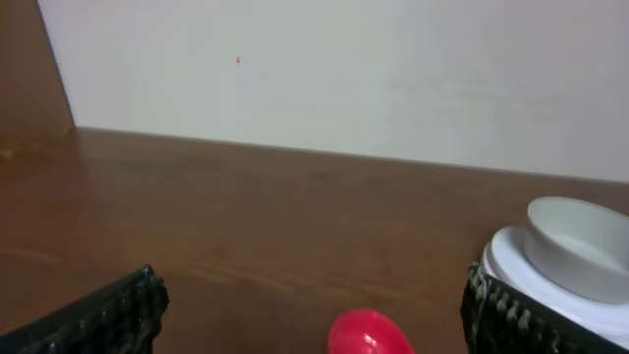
[request] What is the Euclidean distance from the gripper fingertips to the bowl located at (x=577, y=237)? I need it in m.
[reply] 0.368 meters
[request] In the wrist cam view, is the red scoop up or down from where the gripper points, and by how much? I need it in m.
[reply] Down 0.159 meters
[request] How far ahead, along the approach direction, is the red scoop from the gripper fingers? I need it in m.
[reply] 0.108 meters
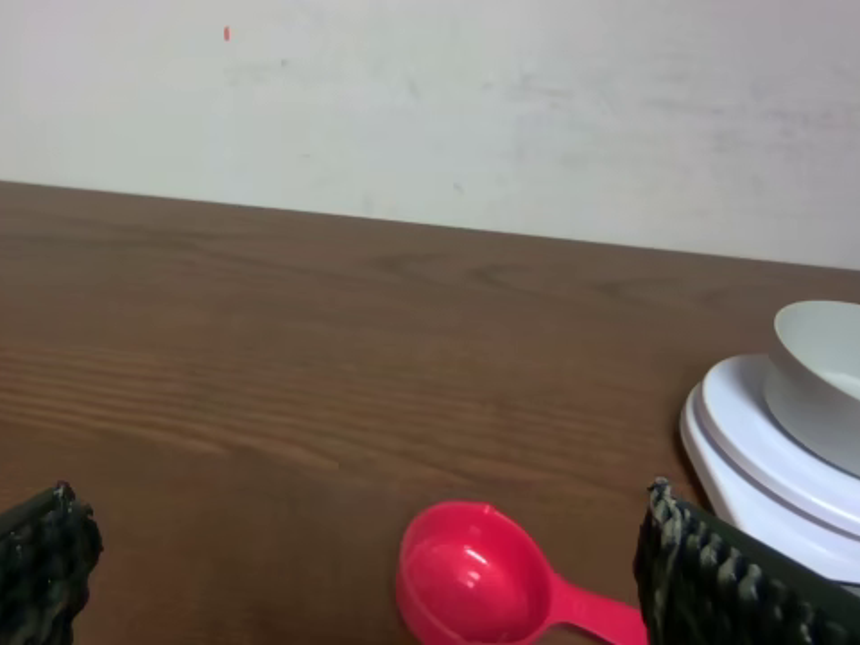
[request] What is the Euclidean distance from the gripper fingertips to the scoop located at (x=481, y=592)? I need it in m.
[reply] 0.182 meters
[request] In the wrist cam view, is the scale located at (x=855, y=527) up or down from where the gripper points, and by how much? I need it in m.
[reply] Down 0.127 meters
[request] How far ahead, along the approach direction, is the bowl located at (x=855, y=355) from the gripper fingers? I need it in m.
[reply] 0.215 meters
